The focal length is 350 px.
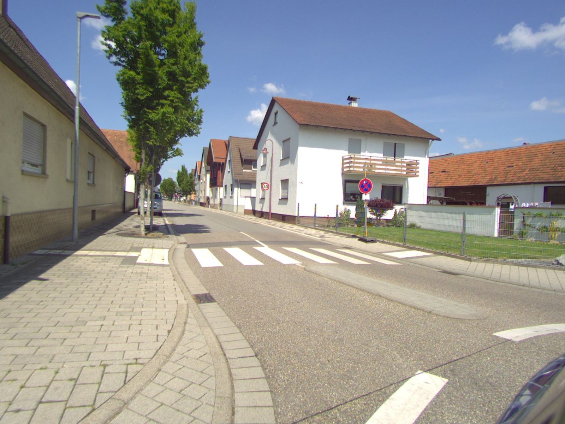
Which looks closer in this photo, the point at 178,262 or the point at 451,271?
the point at 178,262

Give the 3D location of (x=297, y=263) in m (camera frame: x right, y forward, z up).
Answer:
(0.35, 8.44, -1.19)

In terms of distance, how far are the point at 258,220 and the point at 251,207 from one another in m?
9.53

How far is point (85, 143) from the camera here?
1346 centimetres

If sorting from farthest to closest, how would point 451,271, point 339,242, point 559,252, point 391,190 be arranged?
point 391,190 > point 339,242 > point 559,252 > point 451,271

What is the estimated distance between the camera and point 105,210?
1817 centimetres

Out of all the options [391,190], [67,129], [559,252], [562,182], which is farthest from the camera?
[391,190]

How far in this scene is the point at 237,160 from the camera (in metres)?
41.7

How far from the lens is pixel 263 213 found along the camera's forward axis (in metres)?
30.1

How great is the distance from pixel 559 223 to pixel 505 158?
1400 cm

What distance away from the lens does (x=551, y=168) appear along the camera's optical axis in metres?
23.8

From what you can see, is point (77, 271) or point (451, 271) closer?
point (77, 271)

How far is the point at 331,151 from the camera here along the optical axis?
23093 millimetres

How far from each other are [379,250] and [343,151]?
12.4 meters

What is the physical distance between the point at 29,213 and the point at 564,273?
1235cm

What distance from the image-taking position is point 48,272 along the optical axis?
19.8 feet

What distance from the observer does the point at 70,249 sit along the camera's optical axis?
849 centimetres

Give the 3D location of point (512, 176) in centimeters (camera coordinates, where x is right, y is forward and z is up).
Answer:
(1605, 2576, 239)

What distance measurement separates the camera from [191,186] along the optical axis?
2788 inches

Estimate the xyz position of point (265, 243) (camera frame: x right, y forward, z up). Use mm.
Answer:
(-616, 12069, -1049)

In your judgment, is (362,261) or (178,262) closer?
(178,262)

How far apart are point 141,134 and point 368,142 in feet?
51.6

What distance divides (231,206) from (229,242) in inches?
1198
